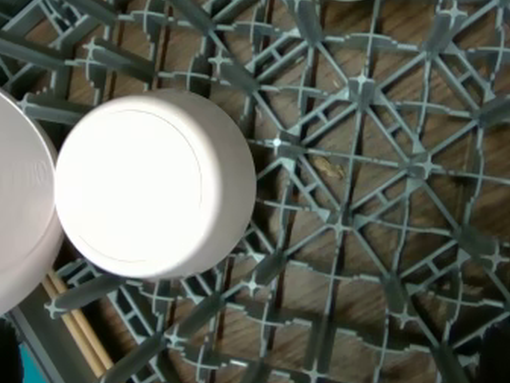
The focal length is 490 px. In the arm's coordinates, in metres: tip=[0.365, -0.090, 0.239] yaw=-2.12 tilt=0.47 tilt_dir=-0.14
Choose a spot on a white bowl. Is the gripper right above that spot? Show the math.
White bowl: at (155, 169)
Spot straight below the gripper: (319, 221)
Offset right in the picture ≈ -0.081 m
Offset up in the picture ≈ 0.033 m
Picture right, in the arm's axes = (cos(yaw), sin(yaw)) = (cos(-2.12), sin(-2.12)) = (-0.522, -0.853)
Picture up, in the arm's axes = (-sin(yaw), cos(yaw)) = (0.853, -0.522)
Move = offset right · picture right + offset up · picture up = -0.081 · (-0.522, -0.853) + 0.033 · (0.853, -0.522) = (0.070, 0.052) m
New position = tip + move = (0.365, -0.090) + (0.070, 0.052) = (0.435, -0.038) m
Distance to move = √(0.070² + 0.052²) = 0.087 m
Lined up (within 0.02 m)? 0.087 ≥ 0.02, so no
